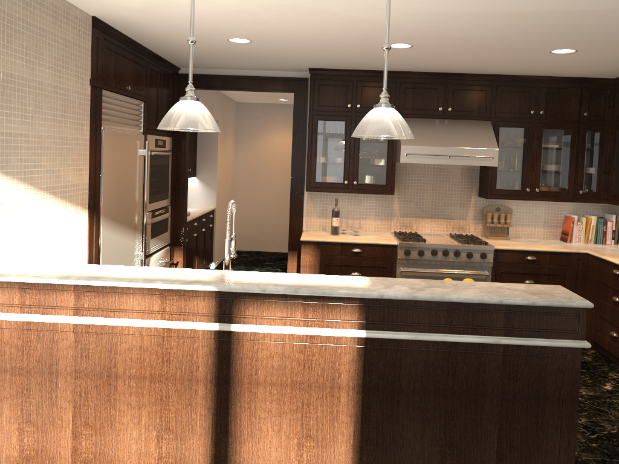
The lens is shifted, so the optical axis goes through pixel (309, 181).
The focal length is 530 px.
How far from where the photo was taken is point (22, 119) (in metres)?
2.83

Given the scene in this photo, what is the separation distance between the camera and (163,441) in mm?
2526

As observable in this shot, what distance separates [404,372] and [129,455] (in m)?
1.36

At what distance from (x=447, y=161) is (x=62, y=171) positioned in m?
3.38

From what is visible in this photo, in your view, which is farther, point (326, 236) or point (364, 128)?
point (326, 236)

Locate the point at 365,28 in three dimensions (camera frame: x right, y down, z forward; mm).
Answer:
(384, -1051, 3667)

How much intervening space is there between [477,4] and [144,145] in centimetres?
307

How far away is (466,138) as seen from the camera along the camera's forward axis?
204 inches

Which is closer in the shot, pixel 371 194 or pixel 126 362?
pixel 126 362

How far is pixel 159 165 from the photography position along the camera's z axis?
17.0 ft

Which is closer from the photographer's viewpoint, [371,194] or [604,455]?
[604,455]

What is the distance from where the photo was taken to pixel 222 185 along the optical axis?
8.24 meters

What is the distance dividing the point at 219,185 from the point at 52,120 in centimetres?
487

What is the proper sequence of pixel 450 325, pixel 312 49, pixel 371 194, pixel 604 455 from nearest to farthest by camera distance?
pixel 450 325, pixel 604 455, pixel 312 49, pixel 371 194

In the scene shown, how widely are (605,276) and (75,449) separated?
4.40m

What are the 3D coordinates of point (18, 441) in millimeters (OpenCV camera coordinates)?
(-1389, 1240, 2546)

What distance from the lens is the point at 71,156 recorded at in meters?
3.39

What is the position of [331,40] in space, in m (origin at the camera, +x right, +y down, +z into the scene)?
(0.17, -1.08, 4.07)

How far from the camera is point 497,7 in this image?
3050 millimetres

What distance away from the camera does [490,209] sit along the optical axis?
5.65 meters

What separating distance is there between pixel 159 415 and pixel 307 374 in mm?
730

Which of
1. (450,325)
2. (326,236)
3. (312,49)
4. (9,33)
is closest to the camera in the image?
(450,325)

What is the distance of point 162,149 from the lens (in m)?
5.26
